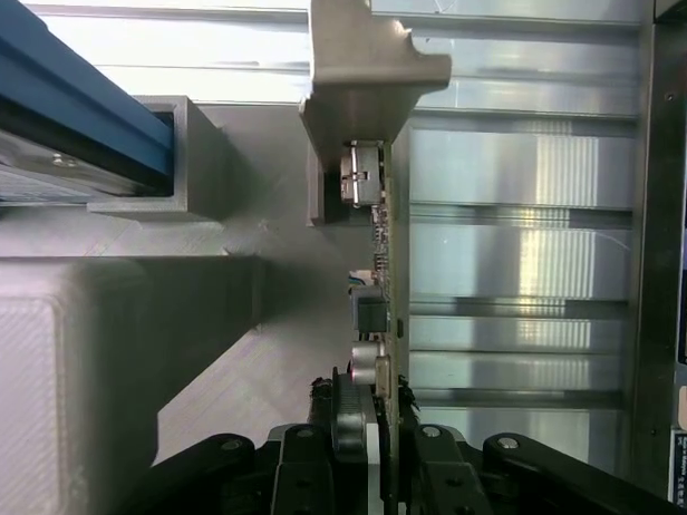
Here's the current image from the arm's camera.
The distance from the camera to the matt grey metal bracket at (364, 71) is 74 mm.
The distance from the camera to the spot at (163, 492) is 83 mm.
The distance from the camera to the gpu at (388, 250) is 116 mm.
